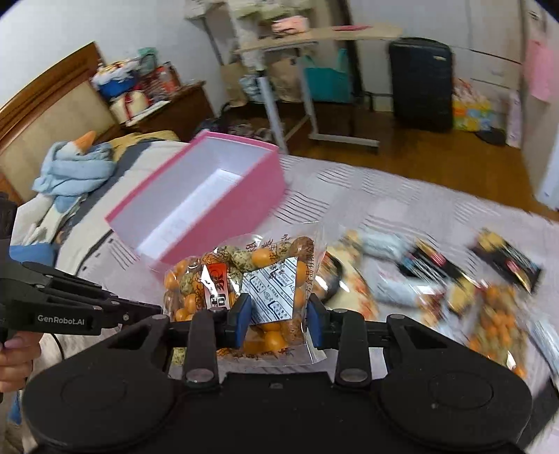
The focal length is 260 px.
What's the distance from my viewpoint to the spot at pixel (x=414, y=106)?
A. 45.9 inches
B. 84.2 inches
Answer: A
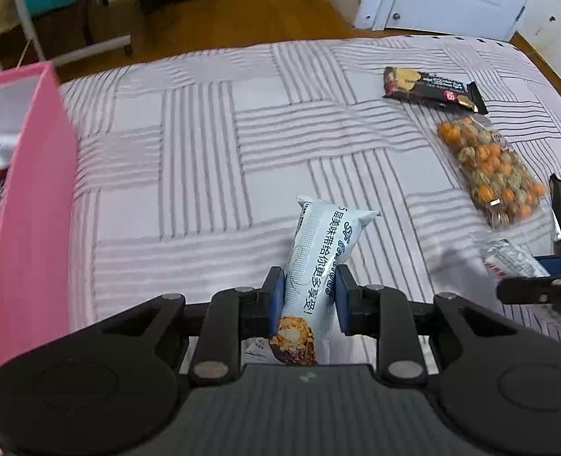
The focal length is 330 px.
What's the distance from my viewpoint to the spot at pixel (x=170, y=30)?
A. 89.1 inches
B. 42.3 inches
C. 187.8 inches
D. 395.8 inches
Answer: B
